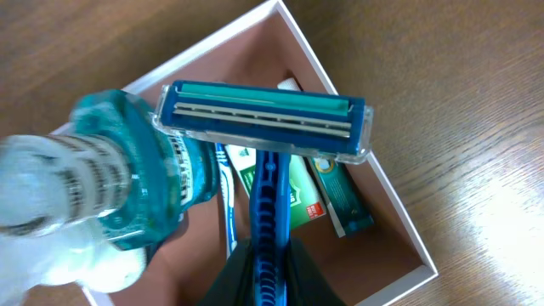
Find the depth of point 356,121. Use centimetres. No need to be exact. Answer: 7 centimetres
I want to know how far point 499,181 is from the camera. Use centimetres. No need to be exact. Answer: 25 centimetres
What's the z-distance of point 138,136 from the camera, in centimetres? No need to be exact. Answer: 13 centimetres
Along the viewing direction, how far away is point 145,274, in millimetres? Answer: 222 millimetres
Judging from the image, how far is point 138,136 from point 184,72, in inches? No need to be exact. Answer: 3 inches
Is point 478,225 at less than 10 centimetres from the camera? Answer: no
